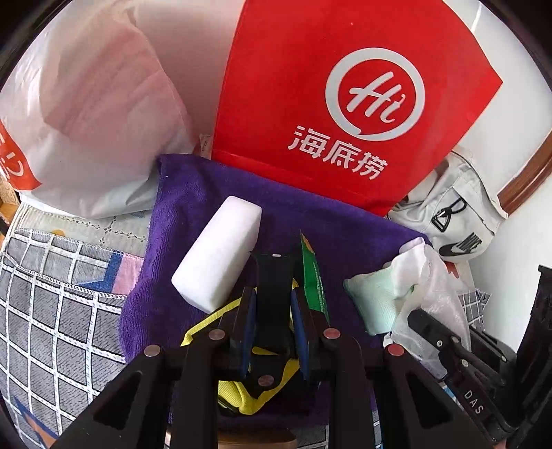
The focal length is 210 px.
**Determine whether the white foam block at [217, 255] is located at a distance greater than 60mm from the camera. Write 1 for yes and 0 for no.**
1

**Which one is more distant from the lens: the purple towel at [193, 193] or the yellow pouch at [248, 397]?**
The purple towel

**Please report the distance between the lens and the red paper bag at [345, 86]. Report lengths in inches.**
Roughly 4.7in

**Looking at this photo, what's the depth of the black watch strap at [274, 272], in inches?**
Roughly 5.1in

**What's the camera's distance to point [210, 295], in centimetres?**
Roughly 12.3cm

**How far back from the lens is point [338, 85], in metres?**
Roughly 0.119m

